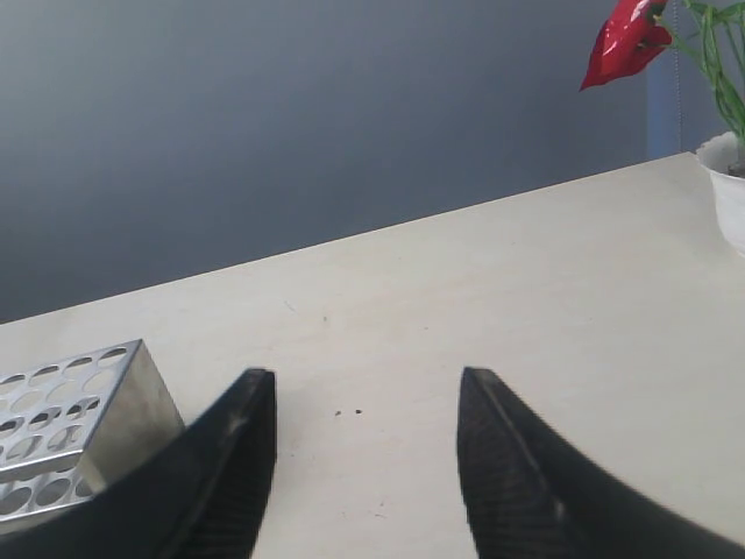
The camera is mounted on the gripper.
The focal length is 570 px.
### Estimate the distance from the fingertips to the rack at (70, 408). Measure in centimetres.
31.4 centimeters

